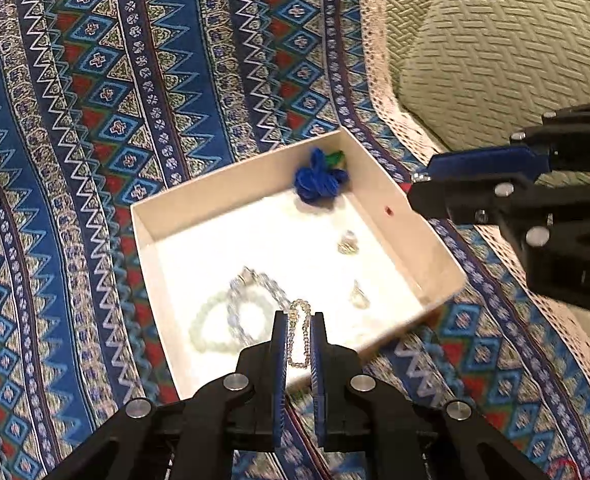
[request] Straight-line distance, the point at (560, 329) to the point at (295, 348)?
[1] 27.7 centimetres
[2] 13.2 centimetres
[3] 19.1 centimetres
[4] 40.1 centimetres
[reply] 1
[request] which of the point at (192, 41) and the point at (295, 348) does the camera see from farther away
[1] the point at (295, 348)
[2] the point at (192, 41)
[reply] 2
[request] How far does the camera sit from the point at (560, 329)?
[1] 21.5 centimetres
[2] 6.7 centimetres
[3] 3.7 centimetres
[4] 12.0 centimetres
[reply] 1
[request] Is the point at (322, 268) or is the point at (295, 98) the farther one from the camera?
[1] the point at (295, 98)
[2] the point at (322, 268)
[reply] 1
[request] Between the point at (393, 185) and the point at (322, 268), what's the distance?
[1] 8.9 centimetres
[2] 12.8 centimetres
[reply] 1
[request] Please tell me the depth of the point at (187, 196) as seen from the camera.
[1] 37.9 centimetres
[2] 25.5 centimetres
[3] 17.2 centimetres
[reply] 2
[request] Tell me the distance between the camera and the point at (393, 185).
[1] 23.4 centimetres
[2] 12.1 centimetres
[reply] 1
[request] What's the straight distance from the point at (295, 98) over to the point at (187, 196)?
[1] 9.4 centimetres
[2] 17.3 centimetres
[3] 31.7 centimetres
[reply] 2
